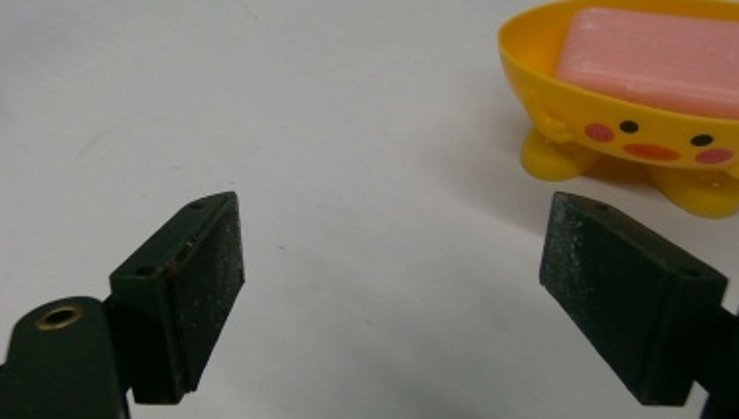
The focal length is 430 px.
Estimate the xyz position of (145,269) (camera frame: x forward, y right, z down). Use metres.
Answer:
(0.066, -0.035, 0.009)

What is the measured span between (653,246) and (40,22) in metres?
0.480

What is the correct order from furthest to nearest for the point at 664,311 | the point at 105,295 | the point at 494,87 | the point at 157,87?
the point at 157,87
the point at 494,87
the point at 105,295
the point at 664,311

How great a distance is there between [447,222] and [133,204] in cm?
16.2

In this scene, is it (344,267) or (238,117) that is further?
(238,117)

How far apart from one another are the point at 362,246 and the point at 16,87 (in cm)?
30.5

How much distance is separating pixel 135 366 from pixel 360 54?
0.247 m

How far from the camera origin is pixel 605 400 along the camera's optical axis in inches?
5.67

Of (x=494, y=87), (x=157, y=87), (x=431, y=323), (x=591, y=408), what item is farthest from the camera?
(x=157, y=87)

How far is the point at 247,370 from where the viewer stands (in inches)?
6.42

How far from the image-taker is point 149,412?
0.517 ft

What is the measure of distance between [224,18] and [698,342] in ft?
1.147

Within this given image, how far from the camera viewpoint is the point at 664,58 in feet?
0.509

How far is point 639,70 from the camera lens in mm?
153

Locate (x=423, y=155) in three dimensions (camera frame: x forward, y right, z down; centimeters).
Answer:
(21.8, 2.7, -2.7)

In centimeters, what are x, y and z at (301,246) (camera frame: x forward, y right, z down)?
(19.4, -3.1, 1.7)

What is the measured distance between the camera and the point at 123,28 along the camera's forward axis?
33.7 cm

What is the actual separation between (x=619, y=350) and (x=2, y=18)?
0.528 meters

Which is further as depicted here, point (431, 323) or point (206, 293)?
point (431, 323)

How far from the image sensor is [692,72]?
150mm

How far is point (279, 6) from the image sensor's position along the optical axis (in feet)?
1.075

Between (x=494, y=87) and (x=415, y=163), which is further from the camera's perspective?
(x=494, y=87)

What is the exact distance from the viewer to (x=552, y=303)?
16.5cm
